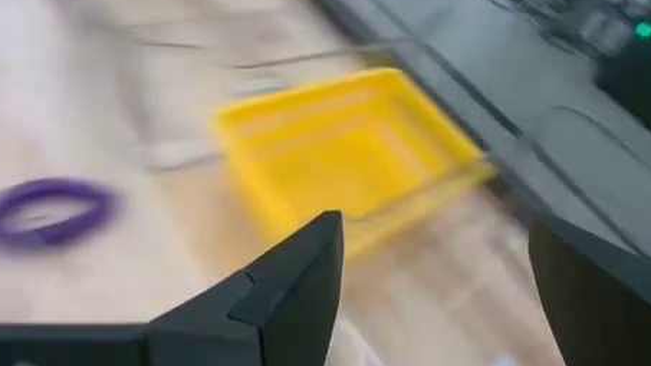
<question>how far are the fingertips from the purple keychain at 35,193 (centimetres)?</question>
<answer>The purple keychain at 35,193 is 24.1 cm away.</answer>
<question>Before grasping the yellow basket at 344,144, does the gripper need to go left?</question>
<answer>yep</answer>
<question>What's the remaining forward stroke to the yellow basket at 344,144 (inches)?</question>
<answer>9.2 in ahead.</answer>
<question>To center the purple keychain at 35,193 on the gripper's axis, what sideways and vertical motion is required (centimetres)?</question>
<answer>The gripper should go 20.0 cm left and 5.2 cm down.</answer>
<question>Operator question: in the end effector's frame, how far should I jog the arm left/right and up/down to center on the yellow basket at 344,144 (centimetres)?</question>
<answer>To line the gripper up with the yellow basket at 344,144 in its own frame, it should move 4.7 cm left and 6.5 cm down.</answer>
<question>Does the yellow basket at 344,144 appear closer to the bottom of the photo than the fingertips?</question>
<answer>Nope.</answer>
